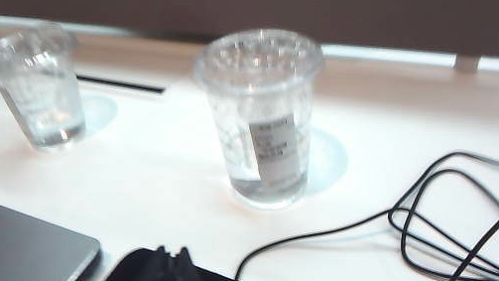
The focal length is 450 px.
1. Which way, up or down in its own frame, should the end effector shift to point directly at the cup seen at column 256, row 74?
down
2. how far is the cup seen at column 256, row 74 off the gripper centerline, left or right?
right by 0.032 meters
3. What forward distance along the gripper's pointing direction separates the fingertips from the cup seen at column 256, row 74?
roughly 0.215 meters
